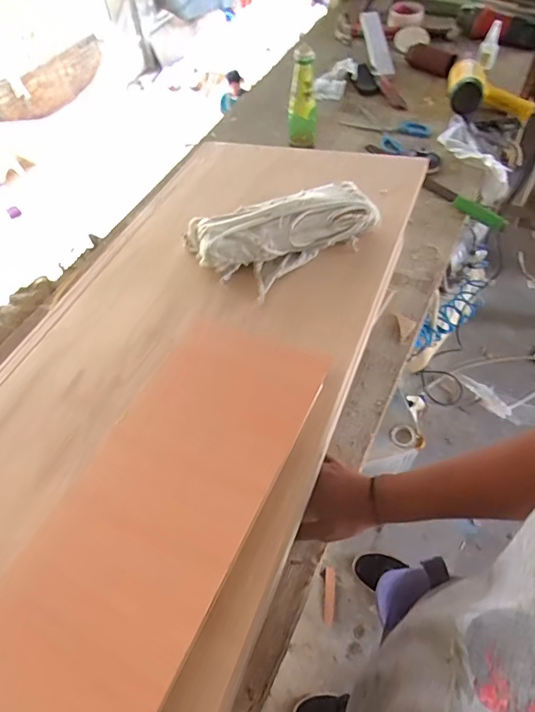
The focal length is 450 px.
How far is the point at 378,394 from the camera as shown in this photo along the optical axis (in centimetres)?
66.5

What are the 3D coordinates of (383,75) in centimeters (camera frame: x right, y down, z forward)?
(28.5, -68.9, 109.9)

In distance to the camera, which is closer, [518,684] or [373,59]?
[518,684]

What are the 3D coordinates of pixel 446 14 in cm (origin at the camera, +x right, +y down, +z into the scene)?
(50.3, -96.1, 125.7)

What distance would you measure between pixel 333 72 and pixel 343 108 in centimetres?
15.9

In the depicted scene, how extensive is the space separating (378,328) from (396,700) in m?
0.491

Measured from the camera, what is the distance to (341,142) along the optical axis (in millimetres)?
1002

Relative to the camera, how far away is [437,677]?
297 mm

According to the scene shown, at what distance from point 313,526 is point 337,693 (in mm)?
874

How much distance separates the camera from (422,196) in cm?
87.7

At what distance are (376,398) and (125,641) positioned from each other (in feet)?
1.527

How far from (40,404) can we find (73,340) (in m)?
0.092

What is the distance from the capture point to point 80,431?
0.398m

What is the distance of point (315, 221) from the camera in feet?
1.630

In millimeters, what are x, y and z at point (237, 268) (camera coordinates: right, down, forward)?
(-35, -100, 509)

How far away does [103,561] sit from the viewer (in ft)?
1.043

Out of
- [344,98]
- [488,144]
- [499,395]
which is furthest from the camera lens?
[499,395]

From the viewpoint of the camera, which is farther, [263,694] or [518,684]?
[263,694]

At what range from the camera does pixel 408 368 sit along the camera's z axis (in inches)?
58.43

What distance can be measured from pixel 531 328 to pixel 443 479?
1.510 m

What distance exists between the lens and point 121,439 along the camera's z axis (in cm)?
37.8

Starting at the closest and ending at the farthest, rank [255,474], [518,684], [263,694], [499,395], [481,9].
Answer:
[518,684] < [255,474] < [263,694] < [481,9] < [499,395]

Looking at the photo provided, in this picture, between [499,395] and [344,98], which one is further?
[499,395]
